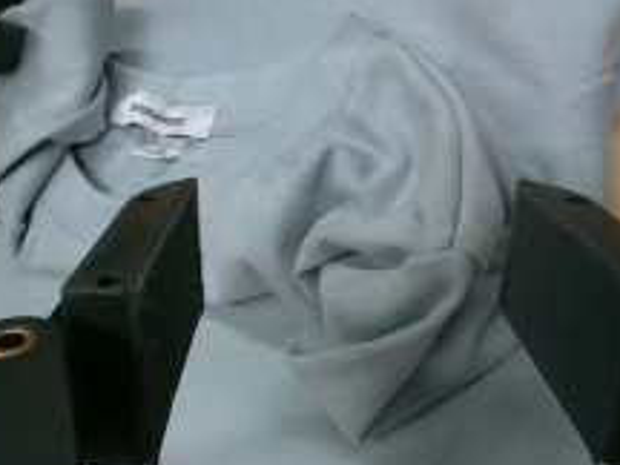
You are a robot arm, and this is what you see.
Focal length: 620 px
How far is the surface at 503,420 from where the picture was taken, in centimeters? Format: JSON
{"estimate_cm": 15.6}
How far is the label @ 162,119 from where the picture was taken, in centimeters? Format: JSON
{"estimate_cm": 23.9}
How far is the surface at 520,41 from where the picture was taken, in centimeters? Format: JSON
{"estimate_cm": 19.1}
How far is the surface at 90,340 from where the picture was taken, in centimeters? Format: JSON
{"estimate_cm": 7.3}
